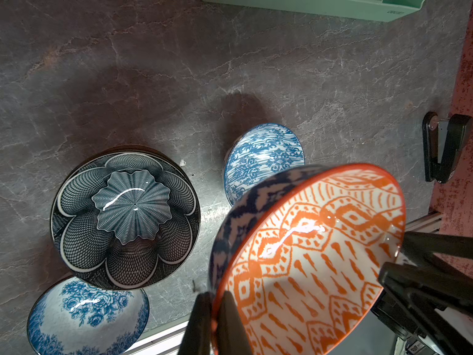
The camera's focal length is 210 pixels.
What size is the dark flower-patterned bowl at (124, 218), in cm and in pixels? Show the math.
Real span ≈ 11.4 cm
Edges: (92, 158), (159, 280)
Span in pixels = √((159 - 92)² + (280 - 158)²) = 139 px
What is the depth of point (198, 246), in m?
0.32
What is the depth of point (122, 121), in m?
0.24
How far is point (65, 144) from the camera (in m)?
0.23
